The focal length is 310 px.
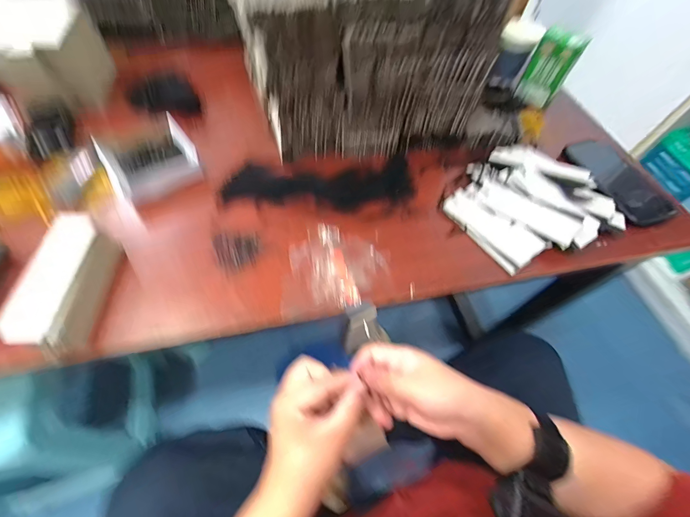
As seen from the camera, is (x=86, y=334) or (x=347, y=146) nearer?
(x=86, y=334)

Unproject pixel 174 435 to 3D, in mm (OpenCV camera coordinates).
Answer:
(-478, 497, 876)

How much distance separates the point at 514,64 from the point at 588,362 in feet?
4.956

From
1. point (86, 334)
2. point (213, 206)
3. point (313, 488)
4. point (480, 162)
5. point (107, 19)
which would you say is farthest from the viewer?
point (107, 19)

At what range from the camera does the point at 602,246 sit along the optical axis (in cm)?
43.7

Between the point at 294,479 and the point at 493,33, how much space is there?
20.28 inches

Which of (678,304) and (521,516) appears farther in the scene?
(678,304)

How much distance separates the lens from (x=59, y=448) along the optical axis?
1.836 ft

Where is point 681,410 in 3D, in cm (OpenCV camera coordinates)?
(139.0, 62.8, 128.8)

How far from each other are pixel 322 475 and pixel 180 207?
0.364 metres

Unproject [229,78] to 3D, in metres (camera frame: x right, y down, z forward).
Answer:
(-0.208, -0.326, 0.563)

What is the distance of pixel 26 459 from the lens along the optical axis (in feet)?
1.695

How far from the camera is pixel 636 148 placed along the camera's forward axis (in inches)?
59.87

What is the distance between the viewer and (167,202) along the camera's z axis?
428 millimetres

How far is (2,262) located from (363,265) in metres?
0.408

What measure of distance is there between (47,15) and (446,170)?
629 mm

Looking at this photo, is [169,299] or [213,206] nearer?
[169,299]

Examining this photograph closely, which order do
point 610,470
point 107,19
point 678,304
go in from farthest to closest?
1. point 678,304
2. point 107,19
3. point 610,470

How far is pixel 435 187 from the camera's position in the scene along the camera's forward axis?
0.467 metres

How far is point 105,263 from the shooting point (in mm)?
346

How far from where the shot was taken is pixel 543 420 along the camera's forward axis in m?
0.299

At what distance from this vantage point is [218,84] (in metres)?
0.553

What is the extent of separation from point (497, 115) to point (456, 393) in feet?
1.491
